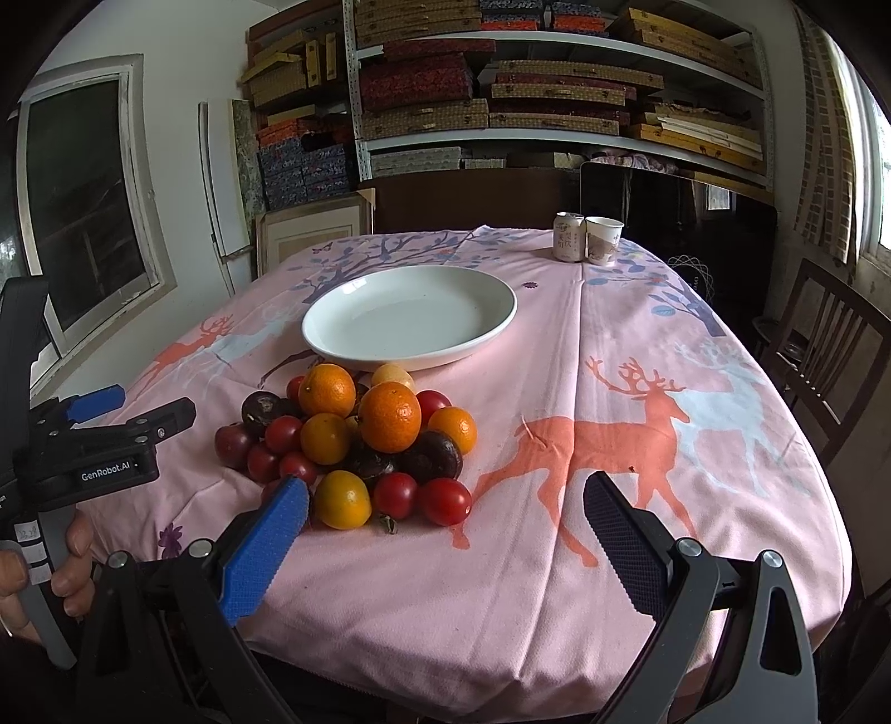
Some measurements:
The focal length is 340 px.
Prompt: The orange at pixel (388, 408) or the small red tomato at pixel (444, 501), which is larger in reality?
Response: the orange

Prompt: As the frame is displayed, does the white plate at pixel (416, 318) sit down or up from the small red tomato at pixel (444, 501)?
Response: up

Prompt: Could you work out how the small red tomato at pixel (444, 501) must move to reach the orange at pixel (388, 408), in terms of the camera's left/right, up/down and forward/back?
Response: left: 34 mm, then up: 55 mm, then forward: 11 mm

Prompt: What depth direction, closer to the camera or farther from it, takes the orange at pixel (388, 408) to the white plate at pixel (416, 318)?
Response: farther

